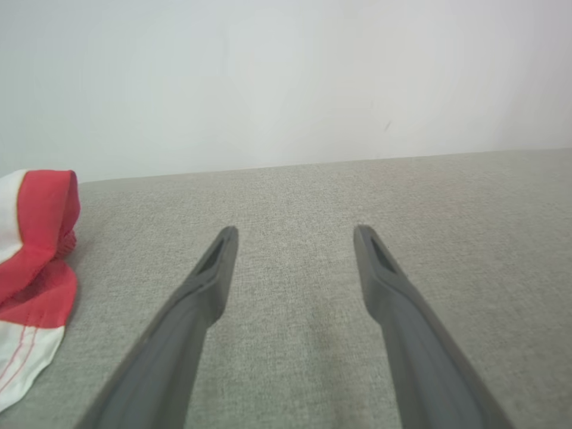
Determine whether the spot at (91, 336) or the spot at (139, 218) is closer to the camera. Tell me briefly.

the spot at (91, 336)

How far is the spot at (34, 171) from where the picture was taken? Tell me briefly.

Depth: 170 millimetres.

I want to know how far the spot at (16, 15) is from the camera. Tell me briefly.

That's 362 millimetres.

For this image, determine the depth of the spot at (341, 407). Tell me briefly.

It's about 117 millimetres away.

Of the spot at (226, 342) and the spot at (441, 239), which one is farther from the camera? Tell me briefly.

I'd go with the spot at (441, 239).

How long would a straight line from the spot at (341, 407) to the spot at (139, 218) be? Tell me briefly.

209 millimetres or so.

